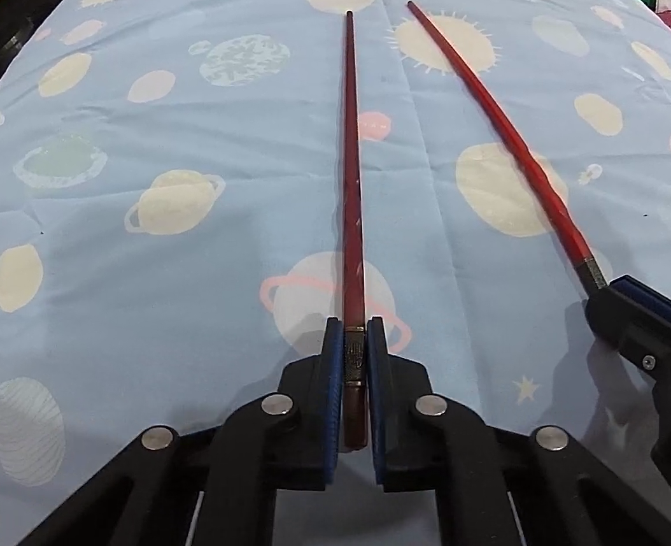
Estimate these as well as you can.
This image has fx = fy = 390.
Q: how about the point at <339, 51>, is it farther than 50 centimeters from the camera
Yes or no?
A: no
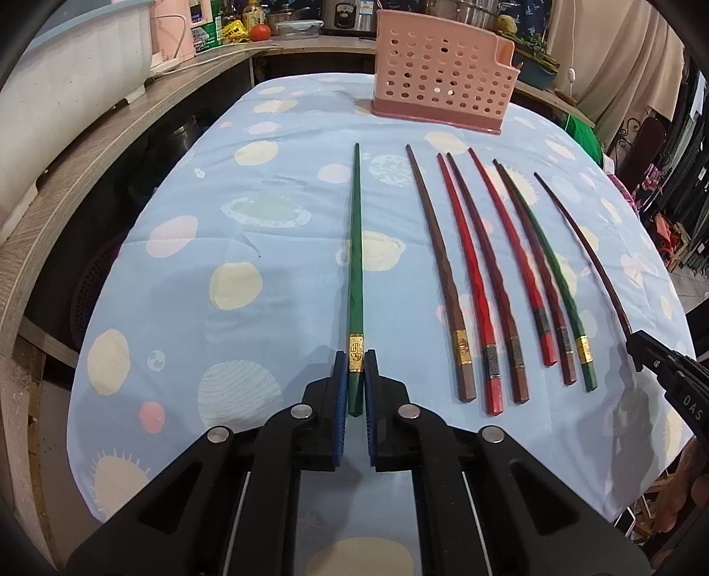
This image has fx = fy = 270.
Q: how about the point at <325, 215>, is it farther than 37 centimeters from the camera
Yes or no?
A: no
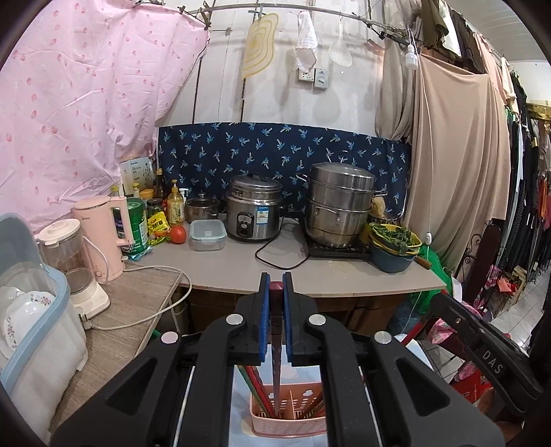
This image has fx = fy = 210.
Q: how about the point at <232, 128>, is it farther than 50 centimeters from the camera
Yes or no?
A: yes
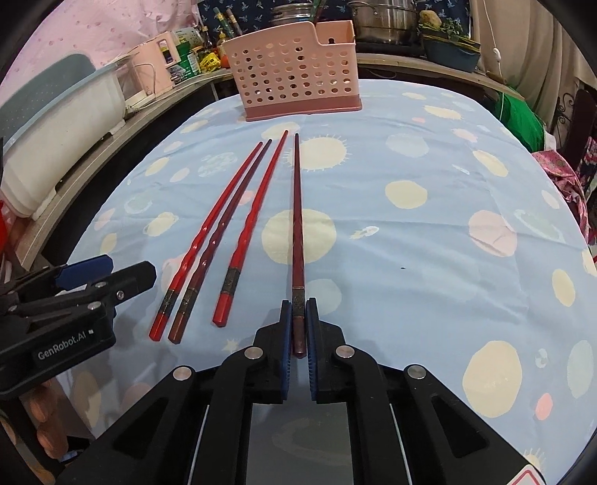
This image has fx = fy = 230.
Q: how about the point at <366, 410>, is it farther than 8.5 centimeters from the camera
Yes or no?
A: no
